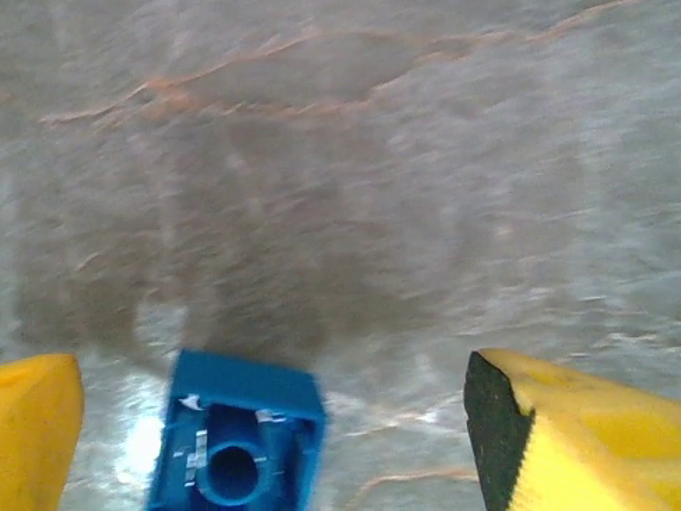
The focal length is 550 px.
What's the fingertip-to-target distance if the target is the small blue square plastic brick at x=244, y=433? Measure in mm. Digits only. 21
